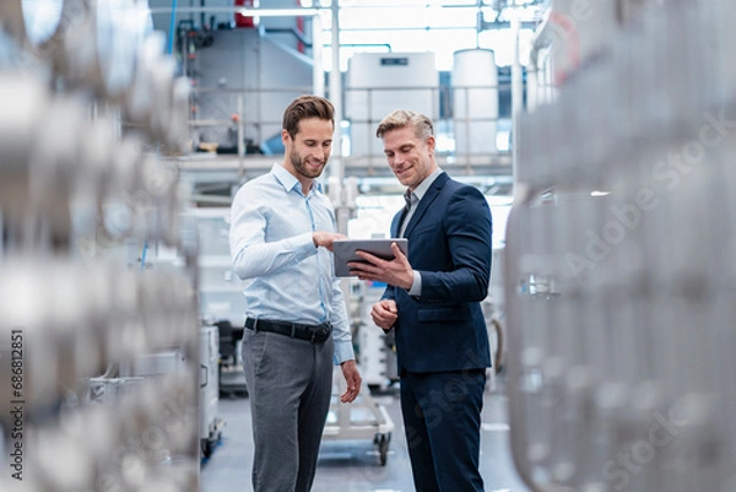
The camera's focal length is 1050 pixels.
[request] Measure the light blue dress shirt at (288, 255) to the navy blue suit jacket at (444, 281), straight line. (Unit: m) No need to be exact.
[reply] Approx. 0.5 metres.
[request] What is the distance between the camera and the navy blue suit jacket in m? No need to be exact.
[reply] Approx. 3.6 metres.
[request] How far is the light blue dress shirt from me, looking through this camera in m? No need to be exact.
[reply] Approx. 3.6 metres.
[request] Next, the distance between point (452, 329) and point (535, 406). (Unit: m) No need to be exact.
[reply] Approx. 0.8 metres.
